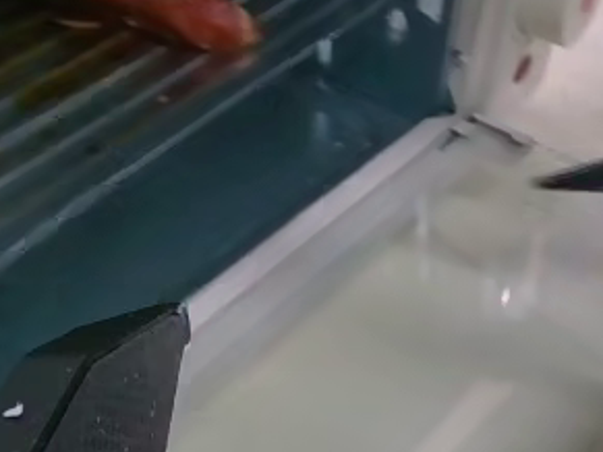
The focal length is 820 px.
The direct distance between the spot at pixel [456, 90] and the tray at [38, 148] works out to 0.158m.
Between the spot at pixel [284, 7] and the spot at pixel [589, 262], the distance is 0.151m.
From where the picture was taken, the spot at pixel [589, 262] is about 0.310m away.
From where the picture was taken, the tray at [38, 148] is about 0.243m away.
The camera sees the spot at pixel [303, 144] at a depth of 0.334m.
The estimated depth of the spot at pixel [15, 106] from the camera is 0.255m.
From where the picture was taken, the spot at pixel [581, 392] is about 0.268m away.
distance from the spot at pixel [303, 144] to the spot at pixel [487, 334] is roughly 0.109m
